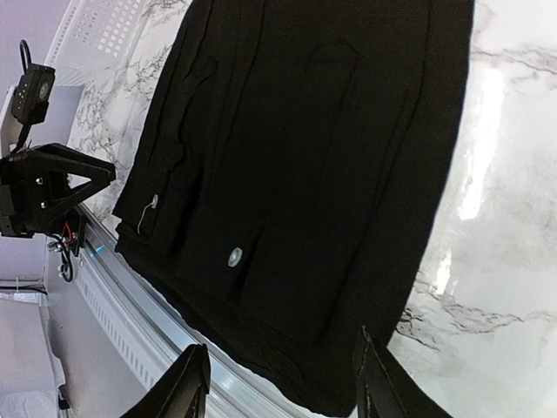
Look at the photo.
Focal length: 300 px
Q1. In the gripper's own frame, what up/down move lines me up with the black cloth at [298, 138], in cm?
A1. up by 4.9 cm

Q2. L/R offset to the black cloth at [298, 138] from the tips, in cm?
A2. right by 1.5 cm

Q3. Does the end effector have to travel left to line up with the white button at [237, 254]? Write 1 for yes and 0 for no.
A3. 1

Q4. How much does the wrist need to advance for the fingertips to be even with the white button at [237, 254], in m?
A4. 0.086 m

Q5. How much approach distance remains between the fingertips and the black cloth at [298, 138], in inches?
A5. 4.2 in

